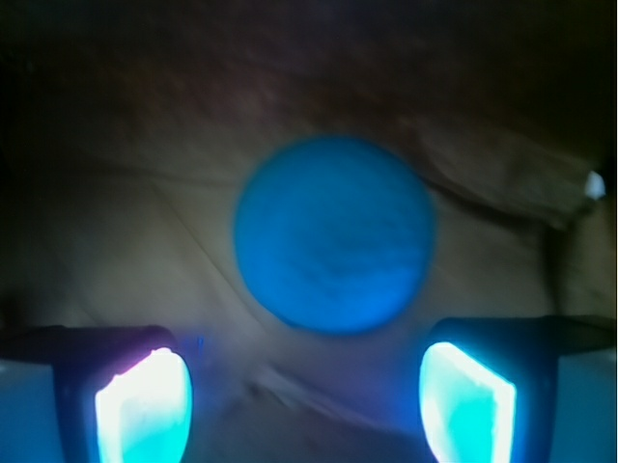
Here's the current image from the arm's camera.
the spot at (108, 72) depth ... 3.2 inches
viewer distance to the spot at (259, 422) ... 2.9 inches
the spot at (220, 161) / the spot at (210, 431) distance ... 2.7 inches
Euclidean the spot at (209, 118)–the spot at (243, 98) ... 0.4 inches
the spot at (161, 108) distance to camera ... 3.3 inches
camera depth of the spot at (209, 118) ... 3.4 inches
